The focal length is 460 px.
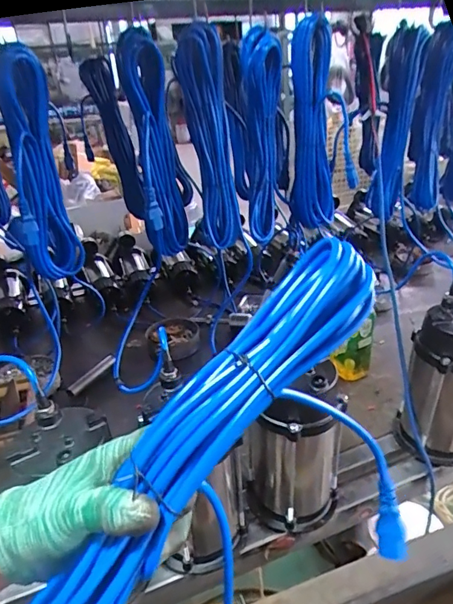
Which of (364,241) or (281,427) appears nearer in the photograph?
(281,427)

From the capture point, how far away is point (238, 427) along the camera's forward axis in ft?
1.025

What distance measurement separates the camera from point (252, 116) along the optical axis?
0.782m

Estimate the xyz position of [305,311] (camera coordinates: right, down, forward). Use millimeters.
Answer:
(55, 7, 318)

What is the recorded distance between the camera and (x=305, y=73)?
0.756 m

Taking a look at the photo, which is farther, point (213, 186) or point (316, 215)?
point (316, 215)

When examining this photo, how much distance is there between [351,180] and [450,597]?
2.225ft

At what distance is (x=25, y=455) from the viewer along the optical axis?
1.678ft

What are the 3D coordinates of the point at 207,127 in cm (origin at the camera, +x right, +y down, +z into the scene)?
(-3.2, -29.0, 75.6)

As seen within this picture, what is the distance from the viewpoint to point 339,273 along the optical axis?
0.322 m

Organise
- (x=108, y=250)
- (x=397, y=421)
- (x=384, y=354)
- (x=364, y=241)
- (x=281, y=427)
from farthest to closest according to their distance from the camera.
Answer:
(x=108, y=250) > (x=364, y=241) > (x=384, y=354) > (x=397, y=421) > (x=281, y=427)

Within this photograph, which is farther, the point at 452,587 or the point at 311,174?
the point at 311,174

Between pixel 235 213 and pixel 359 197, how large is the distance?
93.4cm

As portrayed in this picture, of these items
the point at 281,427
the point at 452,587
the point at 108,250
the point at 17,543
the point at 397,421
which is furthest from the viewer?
the point at 108,250

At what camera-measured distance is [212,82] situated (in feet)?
2.353

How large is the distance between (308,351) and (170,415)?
10.6 cm

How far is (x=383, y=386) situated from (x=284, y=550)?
0.408 metres

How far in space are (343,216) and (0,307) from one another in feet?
3.873

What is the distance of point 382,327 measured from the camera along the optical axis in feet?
3.786

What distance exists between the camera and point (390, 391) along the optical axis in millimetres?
936

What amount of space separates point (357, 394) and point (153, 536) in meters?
0.717

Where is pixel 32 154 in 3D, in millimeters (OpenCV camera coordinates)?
(-304, -231, 713)

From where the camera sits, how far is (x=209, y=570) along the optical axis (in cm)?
63.0
